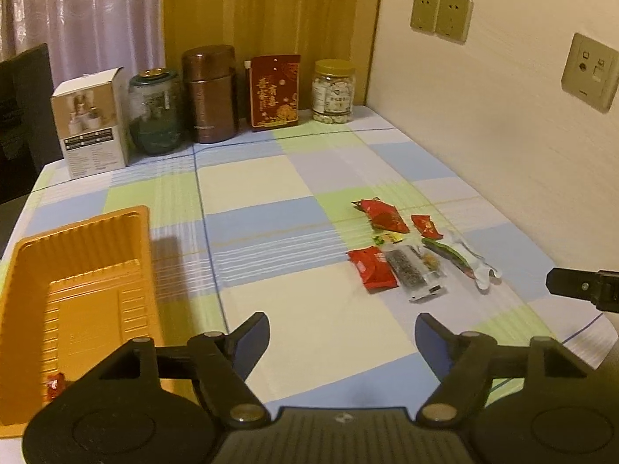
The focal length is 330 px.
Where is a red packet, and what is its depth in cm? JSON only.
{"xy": [375, 271], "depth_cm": 38.1}
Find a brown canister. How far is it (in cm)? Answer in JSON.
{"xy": [209, 66], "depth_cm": 53.4}
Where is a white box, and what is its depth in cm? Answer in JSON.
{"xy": [89, 104], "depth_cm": 42.4}
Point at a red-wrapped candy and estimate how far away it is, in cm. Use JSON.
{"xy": [385, 217], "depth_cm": 45.0}
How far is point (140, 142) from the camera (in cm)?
55.5
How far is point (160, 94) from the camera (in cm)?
51.4
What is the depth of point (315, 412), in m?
0.06
